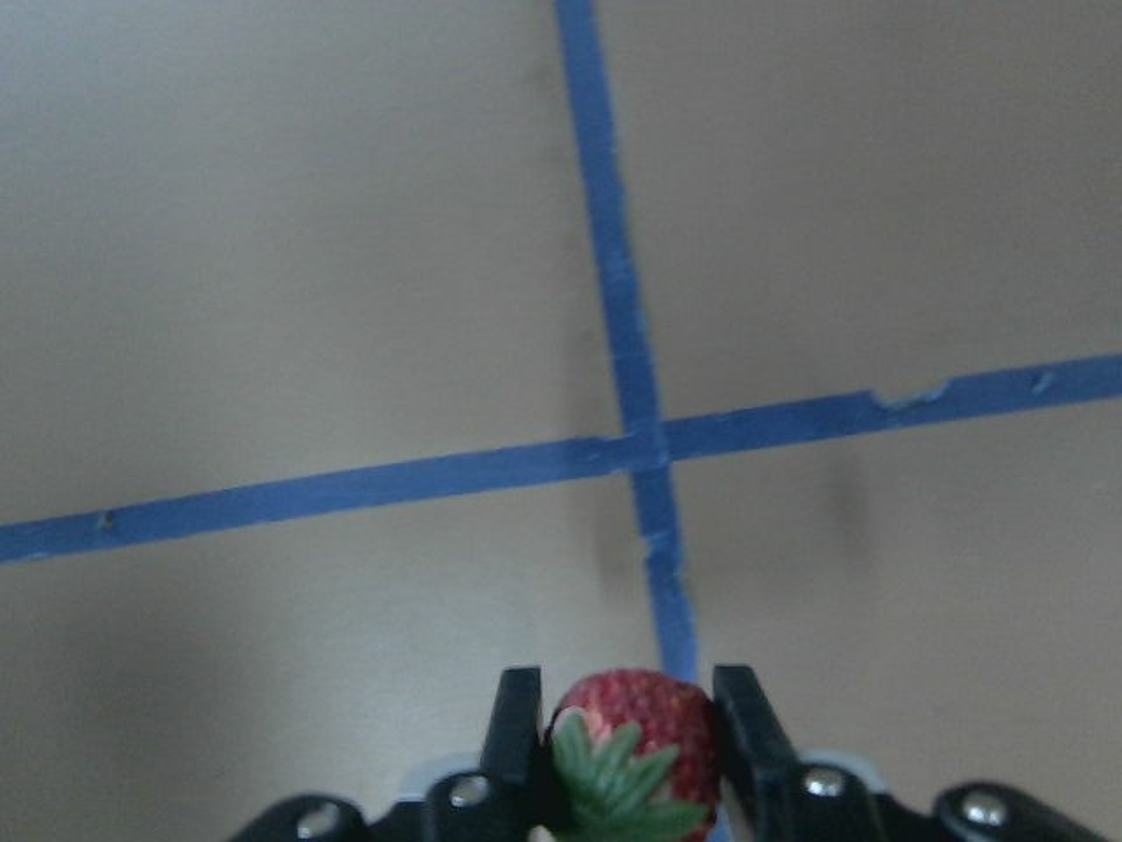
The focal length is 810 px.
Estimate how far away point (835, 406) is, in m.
0.19
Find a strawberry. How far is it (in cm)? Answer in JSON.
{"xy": [633, 732], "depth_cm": 12.8}
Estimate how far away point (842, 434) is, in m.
0.19
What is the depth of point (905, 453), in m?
0.19
